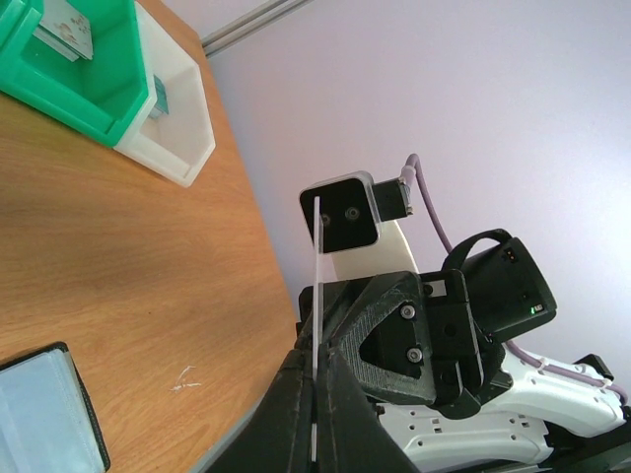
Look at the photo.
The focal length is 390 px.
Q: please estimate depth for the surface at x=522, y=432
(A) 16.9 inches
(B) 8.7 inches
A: A
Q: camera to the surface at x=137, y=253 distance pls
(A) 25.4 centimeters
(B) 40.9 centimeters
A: B
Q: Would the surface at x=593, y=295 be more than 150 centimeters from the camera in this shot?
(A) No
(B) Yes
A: A
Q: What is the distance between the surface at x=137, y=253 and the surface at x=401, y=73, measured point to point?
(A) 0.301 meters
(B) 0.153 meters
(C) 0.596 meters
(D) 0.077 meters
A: C
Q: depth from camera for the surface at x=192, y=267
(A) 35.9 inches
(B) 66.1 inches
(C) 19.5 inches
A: C
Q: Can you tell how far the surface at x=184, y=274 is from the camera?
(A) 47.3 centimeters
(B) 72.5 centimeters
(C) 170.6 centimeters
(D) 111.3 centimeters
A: A
